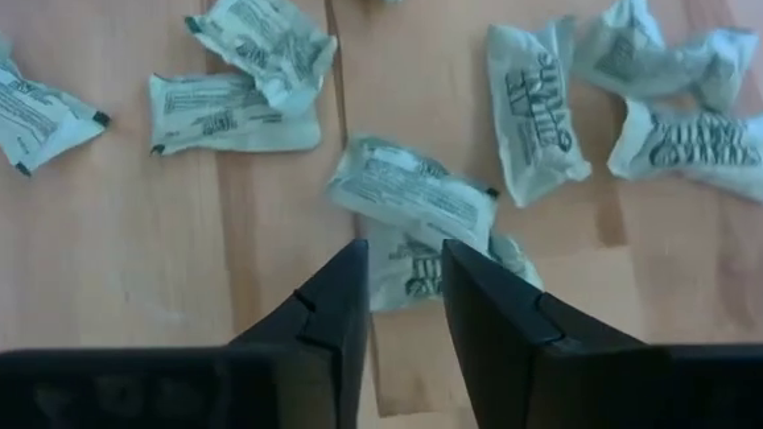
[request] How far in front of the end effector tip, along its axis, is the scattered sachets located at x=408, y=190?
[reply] 0.025 meters
